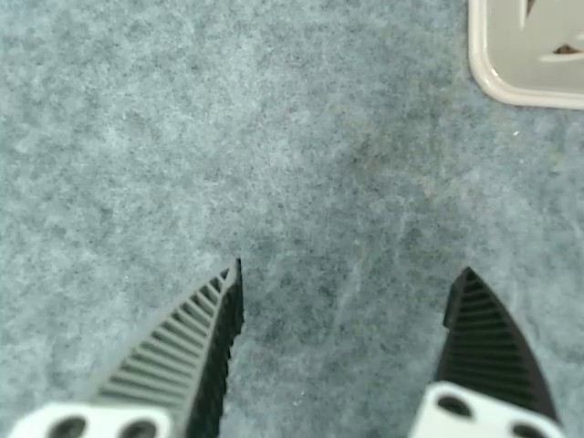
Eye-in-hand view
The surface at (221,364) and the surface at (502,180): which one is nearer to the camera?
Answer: the surface at (221,364)
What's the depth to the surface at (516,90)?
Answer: ~17.3 cm
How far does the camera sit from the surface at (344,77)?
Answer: ~17.1 cm
